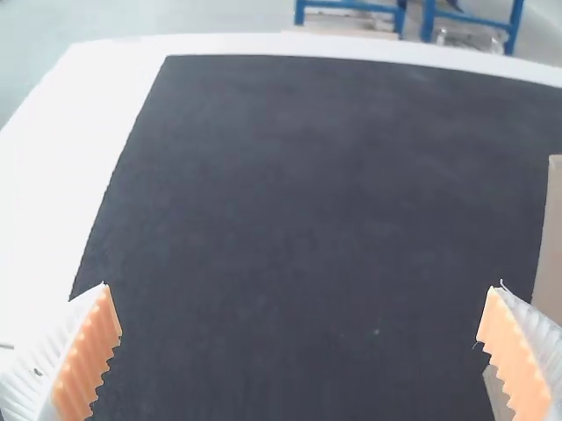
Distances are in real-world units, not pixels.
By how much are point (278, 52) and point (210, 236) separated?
52.9 centimetres

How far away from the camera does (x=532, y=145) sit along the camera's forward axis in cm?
71.4

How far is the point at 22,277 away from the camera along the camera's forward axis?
1.422 feet

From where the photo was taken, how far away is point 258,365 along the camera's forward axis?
15.37 inches

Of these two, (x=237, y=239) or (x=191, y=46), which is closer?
(x=237, y=239)

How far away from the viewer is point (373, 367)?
1.302 ft

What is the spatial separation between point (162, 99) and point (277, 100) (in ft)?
0.61

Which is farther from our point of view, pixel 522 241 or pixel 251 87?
pixel 251 87

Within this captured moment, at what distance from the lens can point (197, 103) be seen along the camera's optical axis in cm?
72.0

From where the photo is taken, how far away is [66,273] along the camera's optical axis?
44.5 centimetres

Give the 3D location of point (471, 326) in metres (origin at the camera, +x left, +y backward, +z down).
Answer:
(-0.164, -0.435, 0.104)

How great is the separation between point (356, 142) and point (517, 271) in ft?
0.95

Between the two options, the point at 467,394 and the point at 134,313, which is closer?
the point at 467,394

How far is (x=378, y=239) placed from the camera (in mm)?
517

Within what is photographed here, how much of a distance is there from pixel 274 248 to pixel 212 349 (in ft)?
0.45

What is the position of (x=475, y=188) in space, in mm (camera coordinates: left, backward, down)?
(-228, -605, -41)

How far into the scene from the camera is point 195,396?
1.184 ft

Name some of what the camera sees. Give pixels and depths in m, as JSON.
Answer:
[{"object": "smooth white table", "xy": [53, 175], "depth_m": 0.565}]
